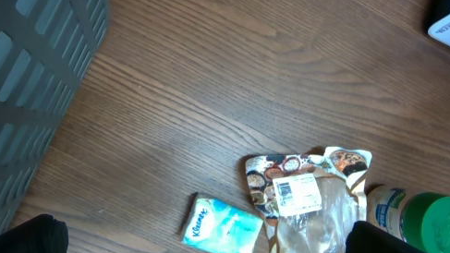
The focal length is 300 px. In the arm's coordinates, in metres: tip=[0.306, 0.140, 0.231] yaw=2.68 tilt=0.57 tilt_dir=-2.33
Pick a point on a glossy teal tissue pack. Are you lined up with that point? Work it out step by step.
Glossy teal tissue pack: at (222, 228)
Where the gripper would land: (162, 175)
Error right in the image: about 0.060 m
Error up in the image: about -0.053 m
Image right, in the arm's axes = (cos(yaw), sin(yaw)) = (cos(2.68), sin(2.68)) = (-0.895, 0.445)
Image up, in the arm's axes = (-sin(yaw), cos(yaw)) = (-0.445, -0.895)
Move = error right * image right + error up * image up = 0.060 * (-0.895, 0.445) + (-0.053) * (-0.445, -0.895) = (-0.030, 0.074) m
Goal = tip + move = (0.306, 0.140) + (-0.030, 0.074) = (0.276, 0.214) m
Length of the move = sqrt((-0.030)^2 + 0.074^2) = 0.080 m
Lined up (within 0.02 m)? 0.080 >= 0.02, so no
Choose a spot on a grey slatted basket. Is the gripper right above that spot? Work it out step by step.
Grey slatted basket: at (8, 18)
Where the gripper would land: (162, 175)
Error right in the image: about -0.076 m
Error up in the image: about 0.082 m
Image right, in the arm's axes = (cos(yaw), sin(yaw)) = (cos(2.68), sin(2.68)) = (-0.895, 0.445)
Image up, in the arm's axes = (-sin(yaw), cos(yaw)) = (-0.445, -0.895)
Move = error right * image right + error up * image up = -0.076 * (-0.895, 0.445) + 0.082 * (-0.445, -0.895) = (0.032, -0.107) m
Goal = tip + move = (0.306, 0.140) + (0.032, -0.107) = (0.338, 0.033) m
Length of the move = sqrt(0.032^2 + (-0.107)^2) = 0.112 m
Lined up (within 0.02 m)? 0.112 >= 0.02, so no
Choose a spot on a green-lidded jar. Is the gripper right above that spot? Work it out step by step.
Green-lidded jar: at (427, 218)
Where the gripper would land: (162, 175)
Error right in the image: about 0.250 m
Error up in the image: about -0.038 m
Image right, in the arm's axes = (cos(yaw), sin(yaw)) = (cos(2.68), sin(2.68)) = (-0.895, 0.445)
Image up, in the arm's axes = (-sin(yaw), cos(yaw)) = (-0.445, -0.895)
Move = error right * image right + error up * image up = 0.250 * (-0.895, 0.445) + (-0.038) * (-0.445, -0.895) = (-0.207, 0.145) m
Goal = tip + move = (0.306, 0.140) + (-0.207, 0.145) = (0.099, 0.285) m
Length of the move = sqrt((-0.207)^2 + 0.145^2) = 0.253 m
Lined up (within 0.02 m)? 0.253 >= 0.02, so no
